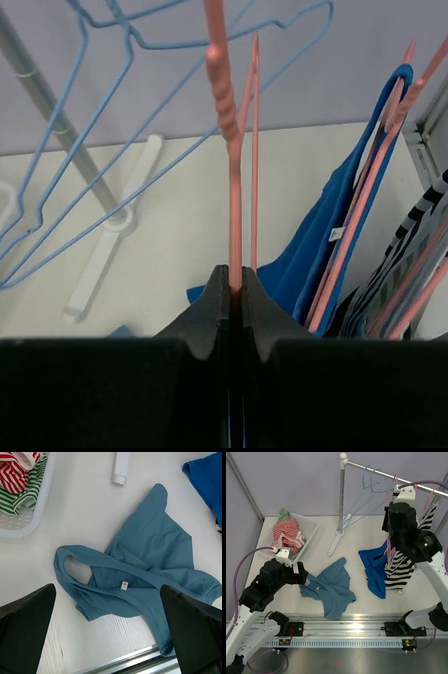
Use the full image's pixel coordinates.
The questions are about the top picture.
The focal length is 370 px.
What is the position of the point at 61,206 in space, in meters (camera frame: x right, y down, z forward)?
(-0.299, -0.032, 0.684)

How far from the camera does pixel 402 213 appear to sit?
0.637 m

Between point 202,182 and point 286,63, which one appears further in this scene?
point 202,182

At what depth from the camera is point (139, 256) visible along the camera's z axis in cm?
62.9

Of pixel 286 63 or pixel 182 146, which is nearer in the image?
pixel 286 63

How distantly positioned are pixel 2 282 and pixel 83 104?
0.328 meters

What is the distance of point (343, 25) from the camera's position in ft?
1.781

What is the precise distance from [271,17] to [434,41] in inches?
11.06

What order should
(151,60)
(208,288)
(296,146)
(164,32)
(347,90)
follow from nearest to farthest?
(208,288)
(164,32)
(151,60)
(347,90)
(296,146)

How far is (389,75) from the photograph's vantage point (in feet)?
2.083

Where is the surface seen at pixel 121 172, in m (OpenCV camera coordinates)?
(-0.198, -0.100, 0.713)

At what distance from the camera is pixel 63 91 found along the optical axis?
0.601m

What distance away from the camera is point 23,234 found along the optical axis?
62.4 centimetres

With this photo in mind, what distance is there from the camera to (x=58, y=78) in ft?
1.946

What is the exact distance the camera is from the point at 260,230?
25.11 inches

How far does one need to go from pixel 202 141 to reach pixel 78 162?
0.292m

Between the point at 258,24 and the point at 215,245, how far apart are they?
0.347 metres
